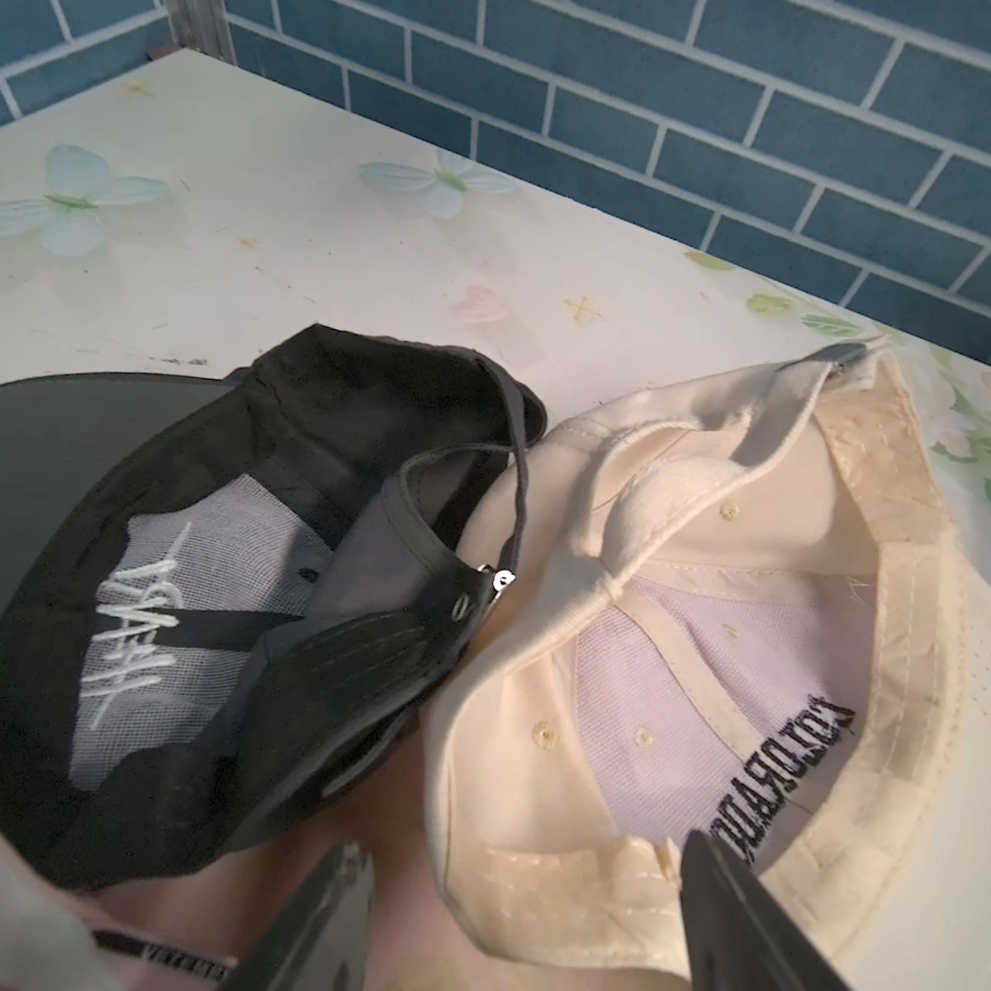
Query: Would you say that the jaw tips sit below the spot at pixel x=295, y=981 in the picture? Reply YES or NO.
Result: NO.
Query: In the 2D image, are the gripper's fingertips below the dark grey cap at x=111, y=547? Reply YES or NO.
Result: YES.
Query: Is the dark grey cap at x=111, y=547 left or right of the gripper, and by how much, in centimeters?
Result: Just about 15.3 centimeters left.
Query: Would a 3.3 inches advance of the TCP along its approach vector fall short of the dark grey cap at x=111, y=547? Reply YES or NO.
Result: YES
